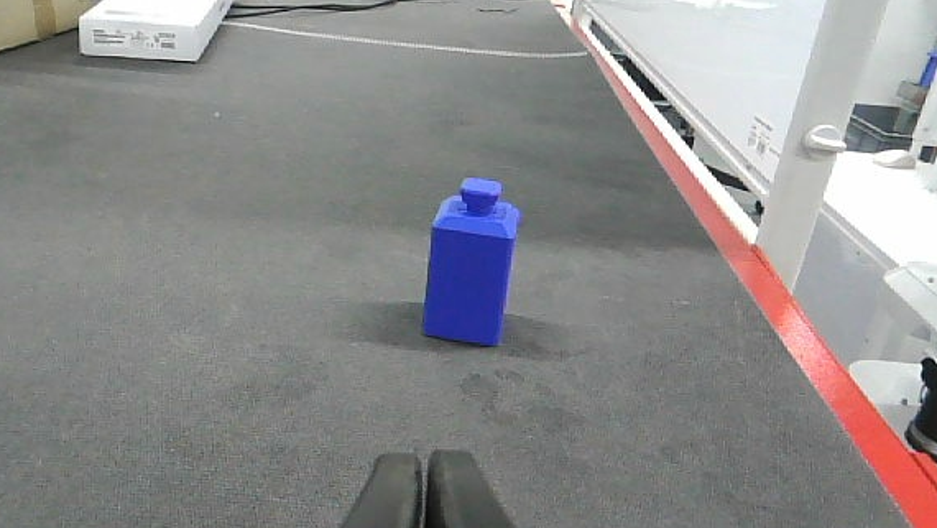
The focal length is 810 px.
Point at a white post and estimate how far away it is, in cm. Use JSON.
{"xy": [822, 106], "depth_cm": 60.1}
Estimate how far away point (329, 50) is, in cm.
119.7
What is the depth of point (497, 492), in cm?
36.9
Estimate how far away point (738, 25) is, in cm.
80.1
